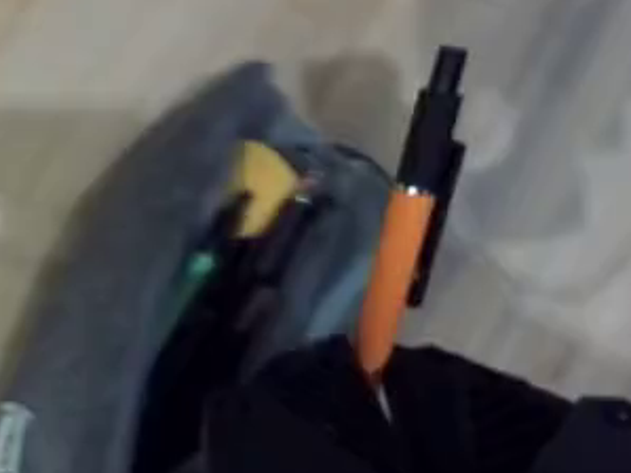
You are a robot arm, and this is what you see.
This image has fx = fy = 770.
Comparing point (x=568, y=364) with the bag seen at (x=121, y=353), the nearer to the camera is the bag seen at (x=121, y=353).
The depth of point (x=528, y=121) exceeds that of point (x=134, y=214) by 15.4 centimetres.
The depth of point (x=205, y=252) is 32.1 centimetres.
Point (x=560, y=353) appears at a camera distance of 44.8 centimetres.
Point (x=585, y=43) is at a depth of 46.0 centimetres.
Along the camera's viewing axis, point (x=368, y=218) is 33.0 centimetres out.
